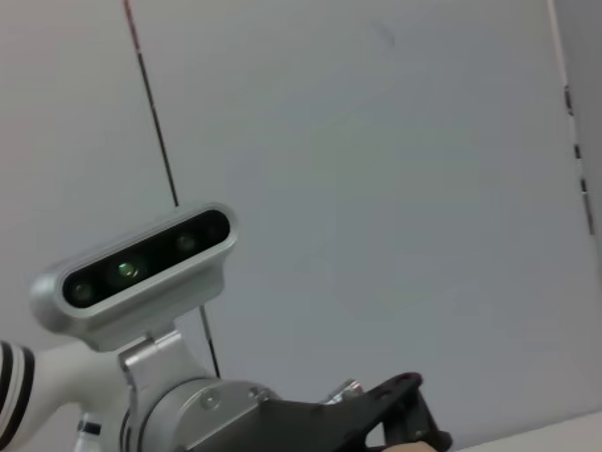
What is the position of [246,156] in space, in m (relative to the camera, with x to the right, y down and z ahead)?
(-0.053, -0.067, 0.766)

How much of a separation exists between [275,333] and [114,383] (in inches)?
14.98

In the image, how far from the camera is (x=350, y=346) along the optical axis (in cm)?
80.2

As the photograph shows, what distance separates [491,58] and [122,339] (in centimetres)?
56.7

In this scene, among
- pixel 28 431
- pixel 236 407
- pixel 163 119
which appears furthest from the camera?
pixel 163 119

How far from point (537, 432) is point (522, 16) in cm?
42.4

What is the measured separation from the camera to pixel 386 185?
0.787 meters

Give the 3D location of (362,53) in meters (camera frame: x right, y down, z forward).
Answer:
(0.059, -0.167, 0.769)

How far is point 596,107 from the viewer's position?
29.75 inches

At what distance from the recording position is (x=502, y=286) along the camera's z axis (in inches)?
32.00

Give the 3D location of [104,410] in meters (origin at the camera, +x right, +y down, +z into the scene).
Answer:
(-0.099, 0.093, 0.410)

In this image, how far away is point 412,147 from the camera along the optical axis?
0.786 metres

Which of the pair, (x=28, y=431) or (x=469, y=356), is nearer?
(x=28, y=431)

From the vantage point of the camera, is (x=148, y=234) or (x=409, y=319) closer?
(x=148, y=234)

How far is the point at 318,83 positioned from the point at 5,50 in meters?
0.285

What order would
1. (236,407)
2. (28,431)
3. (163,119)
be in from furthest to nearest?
(163,119), (28,431), (236,407)

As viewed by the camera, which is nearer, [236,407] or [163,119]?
[236,407]

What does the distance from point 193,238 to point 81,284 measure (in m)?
0.046

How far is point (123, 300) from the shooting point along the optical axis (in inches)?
12.41

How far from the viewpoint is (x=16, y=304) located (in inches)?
29.69

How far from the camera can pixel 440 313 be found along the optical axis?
2.654 feet

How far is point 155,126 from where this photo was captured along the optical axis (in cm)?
75.2

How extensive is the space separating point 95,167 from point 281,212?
17.9 centimetres
